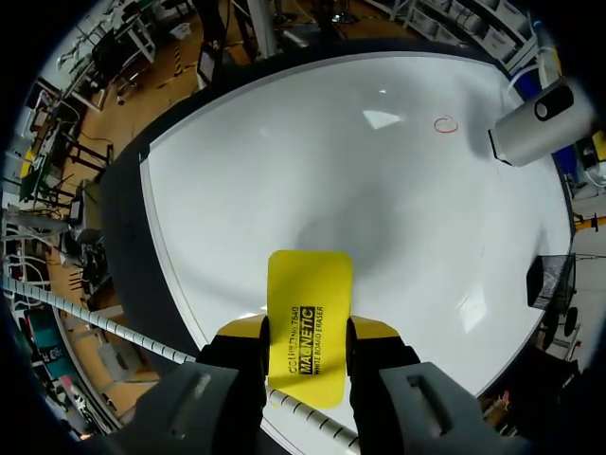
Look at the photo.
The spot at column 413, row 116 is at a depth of 0.188 m.
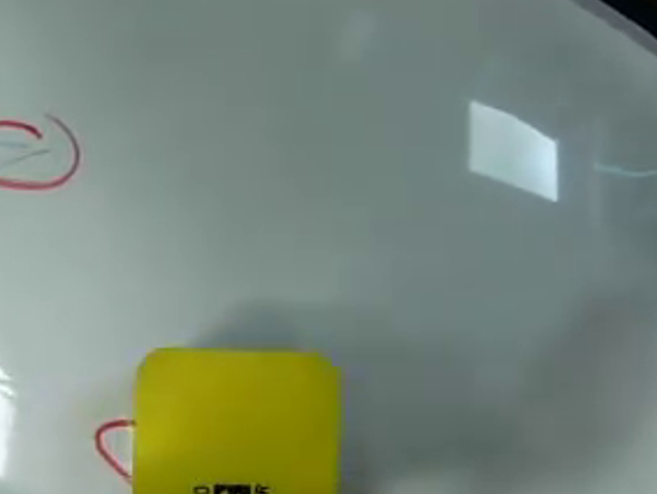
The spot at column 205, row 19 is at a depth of 0.157 m.
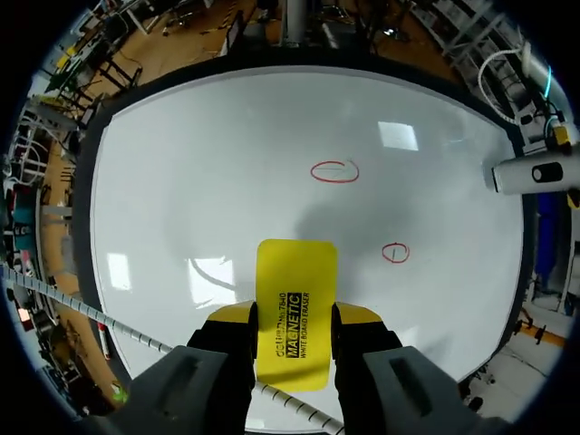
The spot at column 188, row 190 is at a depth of 0.185 m.
